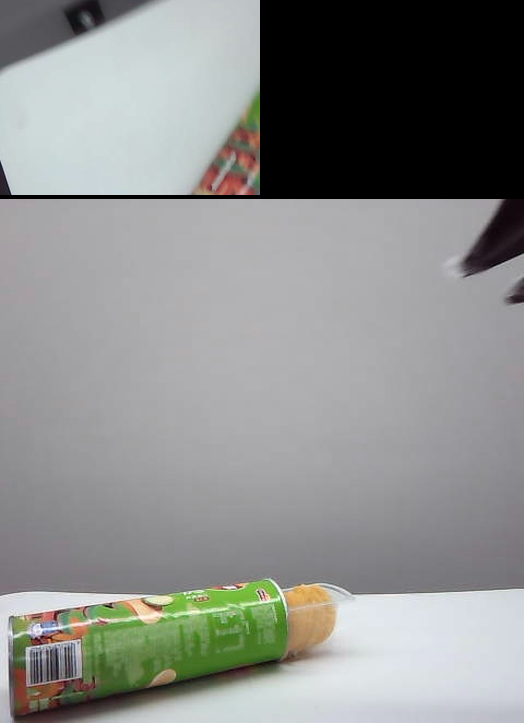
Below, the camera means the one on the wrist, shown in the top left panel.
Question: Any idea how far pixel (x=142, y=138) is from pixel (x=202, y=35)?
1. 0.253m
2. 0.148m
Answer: 2

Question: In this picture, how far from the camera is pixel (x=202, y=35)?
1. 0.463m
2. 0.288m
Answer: 1

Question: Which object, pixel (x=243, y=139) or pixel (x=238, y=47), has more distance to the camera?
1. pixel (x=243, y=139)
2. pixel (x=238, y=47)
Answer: 2

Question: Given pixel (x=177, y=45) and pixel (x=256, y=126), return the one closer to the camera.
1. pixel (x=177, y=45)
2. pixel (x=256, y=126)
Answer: 2

